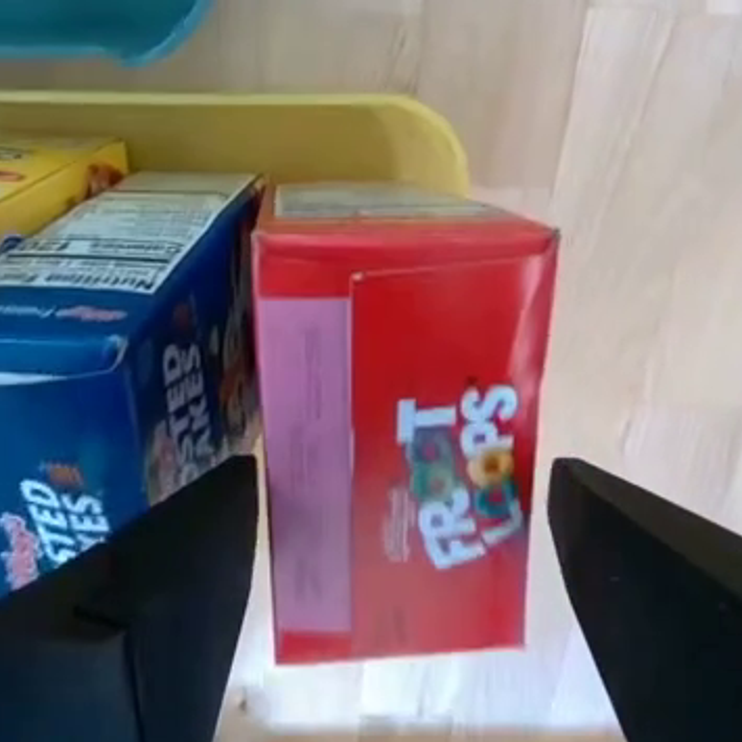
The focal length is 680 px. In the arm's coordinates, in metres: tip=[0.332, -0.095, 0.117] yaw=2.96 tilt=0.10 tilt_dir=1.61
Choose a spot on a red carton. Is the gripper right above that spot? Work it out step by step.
Red carton: at (402, 419)
Spot straight below the gripper: (413, 489)
Gap right in the image ≈ -0.003 m
Gap up in the image ≈ 0.014 m
Image right, in the arm's axes = (cos(yaw), sin(yaw)) = (cos(2.96), sin(2.96)) = (-0.984, 0.181)
Image up, in the arm's axes = (-sin(yaw), cos(yaw)) = (-0.181, -0.984)
Move = gap right × image right + gap up × image up = -0.003 × (-0.984, 0.181) + 0.014 × (-0.181, -0.984) = (0.000, -0.014) m
Target = tip + move = (0.332, -0.095) + (0.000, -0.014) = (0.332, -0.109) m
Length of the move = √(0.000² + (-0.014)²) = 0.014 m
Lined up (within 0.02 m)? 0.014 < 0.02, so yes
